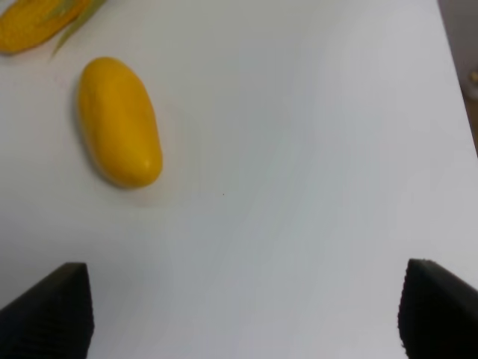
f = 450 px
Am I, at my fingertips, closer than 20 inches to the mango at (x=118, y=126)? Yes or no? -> Yes.
